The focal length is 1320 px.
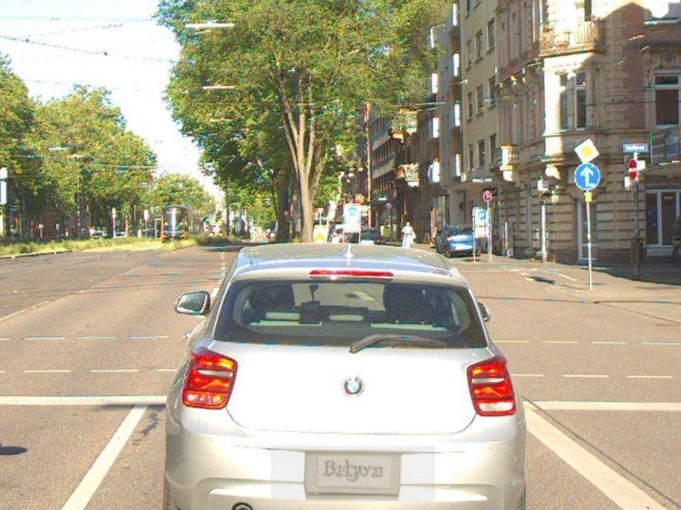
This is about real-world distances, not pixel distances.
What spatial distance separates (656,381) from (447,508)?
26.0ft

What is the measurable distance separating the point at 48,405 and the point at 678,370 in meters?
7.04

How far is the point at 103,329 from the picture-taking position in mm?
18879

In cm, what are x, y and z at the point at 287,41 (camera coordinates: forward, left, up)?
(7450, 302, 1161)

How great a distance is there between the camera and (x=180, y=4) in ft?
224

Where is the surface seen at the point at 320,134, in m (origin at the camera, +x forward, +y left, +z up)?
(70.01, 1.09, 6.11)

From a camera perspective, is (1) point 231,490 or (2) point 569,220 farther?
(2) point 569,220

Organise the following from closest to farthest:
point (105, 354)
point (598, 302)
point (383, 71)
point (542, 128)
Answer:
point (105, 354)
point (598, 302)
point (542, 128)
point (383, 71)

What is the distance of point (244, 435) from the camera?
5.93 meters

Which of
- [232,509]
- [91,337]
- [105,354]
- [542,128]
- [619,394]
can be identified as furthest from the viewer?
[542,128]

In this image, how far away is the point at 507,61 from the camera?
2450 inches

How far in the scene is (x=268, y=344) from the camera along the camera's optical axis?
5938 millimetres

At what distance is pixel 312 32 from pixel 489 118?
35.1 feet

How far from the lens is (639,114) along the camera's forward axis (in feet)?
165

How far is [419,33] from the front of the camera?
72.8 m

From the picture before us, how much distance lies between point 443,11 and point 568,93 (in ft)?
61.9

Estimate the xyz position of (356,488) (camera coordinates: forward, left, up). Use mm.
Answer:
(6386, -75, -1076)

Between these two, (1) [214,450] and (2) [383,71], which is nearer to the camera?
(1) [214,450]

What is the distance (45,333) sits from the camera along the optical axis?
18.0 metres

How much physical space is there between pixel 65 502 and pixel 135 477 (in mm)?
768

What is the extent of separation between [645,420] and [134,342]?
26.4 ft

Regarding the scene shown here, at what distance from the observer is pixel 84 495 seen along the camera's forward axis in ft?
24.3

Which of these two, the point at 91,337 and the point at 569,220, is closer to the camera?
the point at 91,337
